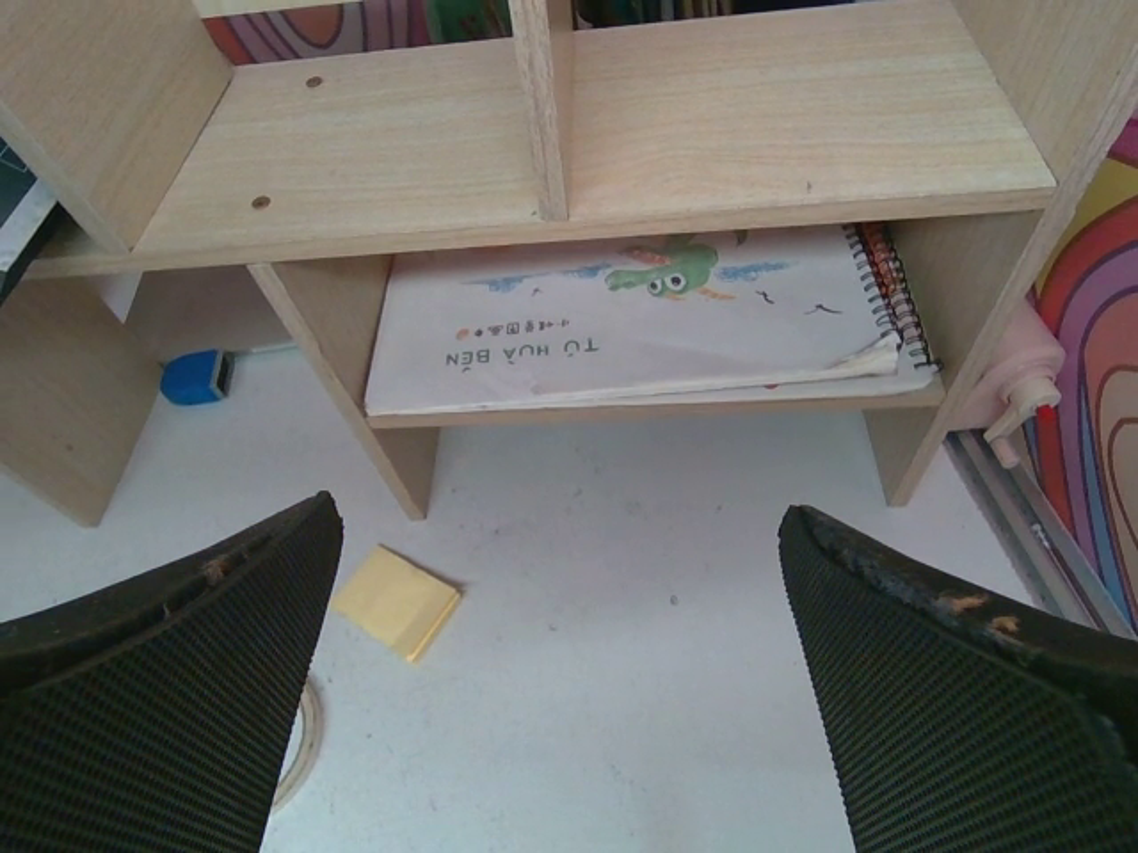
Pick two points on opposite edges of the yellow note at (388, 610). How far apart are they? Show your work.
Physical span: about 4.8 cm
Endpoints: (373, 635), (416, 569)
Span in pixels = sqrt((416 - 373)^2 + (635 - 569)^2) = 79 px
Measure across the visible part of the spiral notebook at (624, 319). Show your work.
Physical span: about 29.5 cm
Endpoints: (380, 330), (911, 308)
Span in pixels = sqrt((911 - 380)^2 + (330 - 308)^2) = 531 px
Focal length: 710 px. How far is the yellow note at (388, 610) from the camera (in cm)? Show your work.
Distance from the camera = focal length * physical span / span in pixels = 710 * 4.8 / 79 = 43.1 cm
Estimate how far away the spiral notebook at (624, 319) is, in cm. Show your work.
Distance from the camera = focal length * physical span / span in pixels = 710 * 29.5 / 531 = 39.4 cm
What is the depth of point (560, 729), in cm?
40.6
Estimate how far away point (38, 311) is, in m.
0.472
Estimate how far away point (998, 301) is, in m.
0.303
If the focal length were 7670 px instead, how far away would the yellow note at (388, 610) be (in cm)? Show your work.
Distance from the camera = focal length * physical span / span in pixels = 7670 * 4.8 / 79 = 466.0 cm
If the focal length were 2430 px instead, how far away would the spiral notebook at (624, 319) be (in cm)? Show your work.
Distance from the camera = focal length * physical span / span in pixels = 2430 * 29.5 / 531 = 135.0 cm
